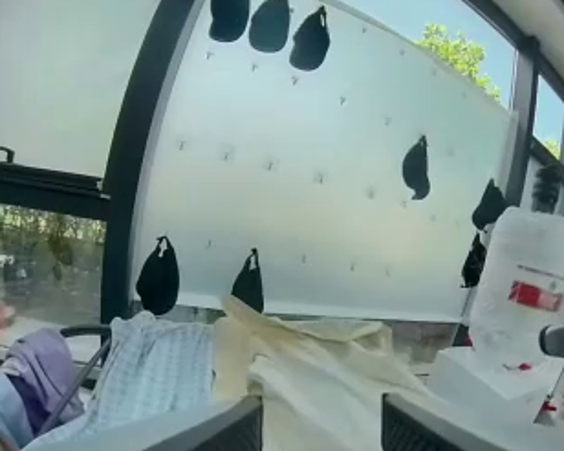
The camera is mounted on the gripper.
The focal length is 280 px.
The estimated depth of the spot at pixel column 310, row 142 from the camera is 0.999 meters.
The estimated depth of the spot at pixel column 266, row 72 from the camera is 0.937 meters.
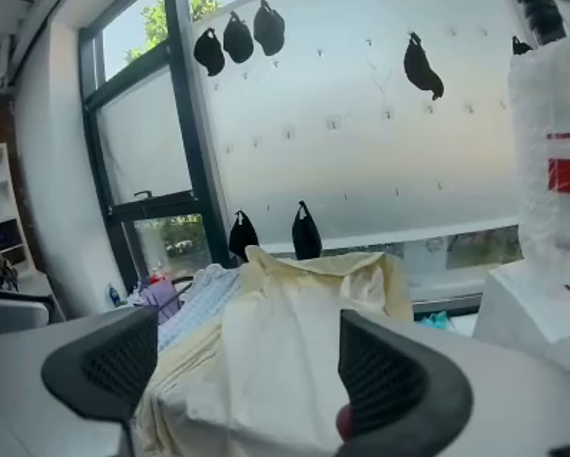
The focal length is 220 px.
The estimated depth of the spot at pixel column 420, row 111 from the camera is 0.743 meters.
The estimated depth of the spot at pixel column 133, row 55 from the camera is 0.887 meters.
